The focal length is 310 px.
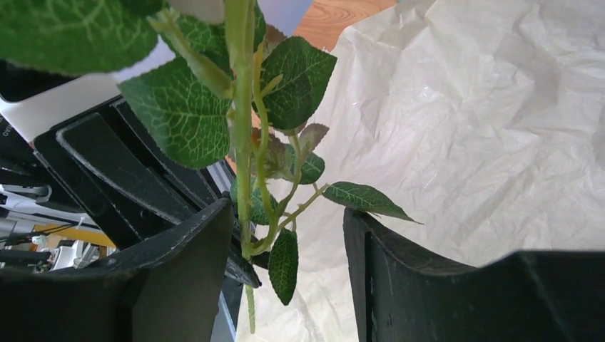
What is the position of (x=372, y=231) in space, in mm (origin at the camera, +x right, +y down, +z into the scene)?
(23, 20, 99)

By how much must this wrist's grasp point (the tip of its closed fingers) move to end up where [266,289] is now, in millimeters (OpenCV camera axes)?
(-42, 156, 291)

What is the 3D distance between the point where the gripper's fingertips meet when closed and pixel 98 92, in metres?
0.121

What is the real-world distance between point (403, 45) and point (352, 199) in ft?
1.071

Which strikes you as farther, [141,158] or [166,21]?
[141,158]

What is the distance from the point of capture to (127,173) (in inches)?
6.22

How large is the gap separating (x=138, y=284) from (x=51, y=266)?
1.558 meters

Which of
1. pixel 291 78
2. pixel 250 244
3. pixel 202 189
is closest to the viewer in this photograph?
pixel 291 78

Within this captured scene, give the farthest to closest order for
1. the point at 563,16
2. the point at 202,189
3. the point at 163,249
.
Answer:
1. the point at 563,16
2. the point at 202,189
3. the point at 163,249

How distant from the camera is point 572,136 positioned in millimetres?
251

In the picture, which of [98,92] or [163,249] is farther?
[98,92]

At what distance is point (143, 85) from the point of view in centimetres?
6.9

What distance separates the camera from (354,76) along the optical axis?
0.414 m

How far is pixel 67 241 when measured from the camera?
50.94 inches

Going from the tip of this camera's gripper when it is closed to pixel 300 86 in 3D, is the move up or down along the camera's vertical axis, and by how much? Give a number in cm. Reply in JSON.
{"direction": "up", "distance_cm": 4.8}

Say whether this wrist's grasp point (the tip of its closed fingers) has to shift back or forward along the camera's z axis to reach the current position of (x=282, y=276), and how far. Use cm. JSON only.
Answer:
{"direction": "back", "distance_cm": 2.5}

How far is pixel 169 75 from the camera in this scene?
72 mm

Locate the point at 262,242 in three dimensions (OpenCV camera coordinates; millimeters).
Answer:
(-18, 35, 146)

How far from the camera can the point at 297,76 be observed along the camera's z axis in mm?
111

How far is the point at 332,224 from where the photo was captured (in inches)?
15.78

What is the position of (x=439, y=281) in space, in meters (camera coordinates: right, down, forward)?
(0.020, 0.016, 0.044)

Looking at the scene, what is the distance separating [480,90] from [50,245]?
5.464ft

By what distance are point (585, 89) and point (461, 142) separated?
0.103 meters

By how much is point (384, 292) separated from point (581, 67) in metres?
0.317

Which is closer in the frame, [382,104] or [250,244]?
[250,244]

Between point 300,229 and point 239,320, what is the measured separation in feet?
0.521

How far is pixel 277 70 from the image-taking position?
0.351ft
